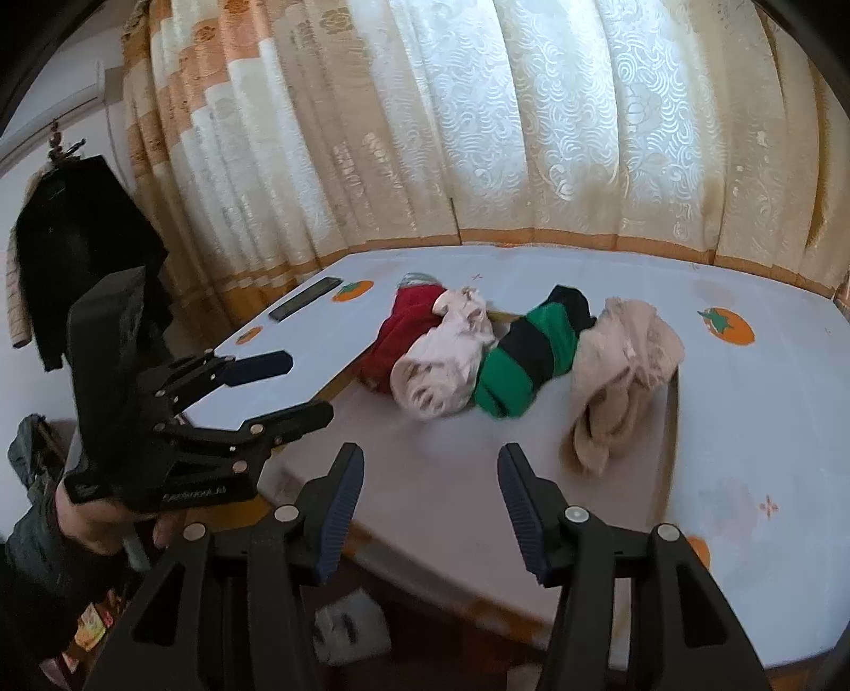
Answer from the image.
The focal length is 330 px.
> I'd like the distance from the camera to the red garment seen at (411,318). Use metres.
around 0.321 meters
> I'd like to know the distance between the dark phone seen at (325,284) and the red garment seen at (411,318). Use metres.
around 0.397 meters
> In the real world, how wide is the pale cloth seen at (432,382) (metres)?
around 0.055 meters
